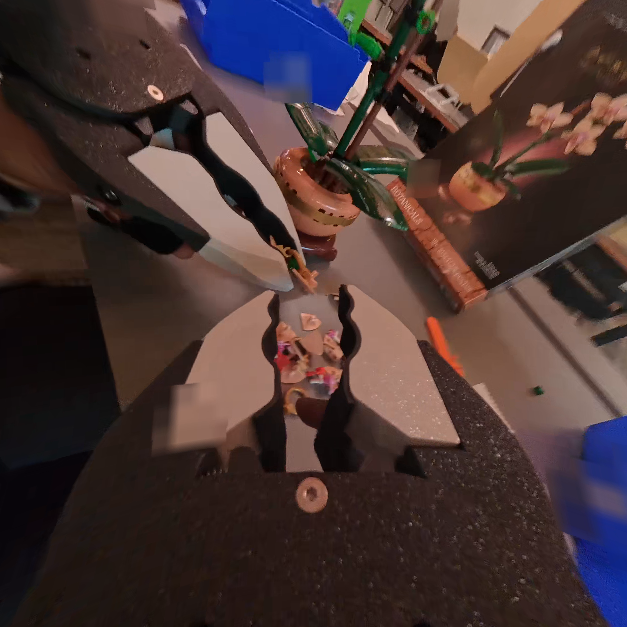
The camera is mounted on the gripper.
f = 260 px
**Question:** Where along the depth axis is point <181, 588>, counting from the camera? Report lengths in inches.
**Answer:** 1.5 in

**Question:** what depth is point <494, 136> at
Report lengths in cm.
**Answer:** 30.2 cm

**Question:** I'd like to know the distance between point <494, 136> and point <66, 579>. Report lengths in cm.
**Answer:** 43.4 cm

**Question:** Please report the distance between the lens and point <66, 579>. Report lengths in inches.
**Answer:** 1.7 in

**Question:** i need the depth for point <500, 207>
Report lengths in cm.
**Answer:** 29.0 cm

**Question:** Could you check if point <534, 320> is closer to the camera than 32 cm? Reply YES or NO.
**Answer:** NO

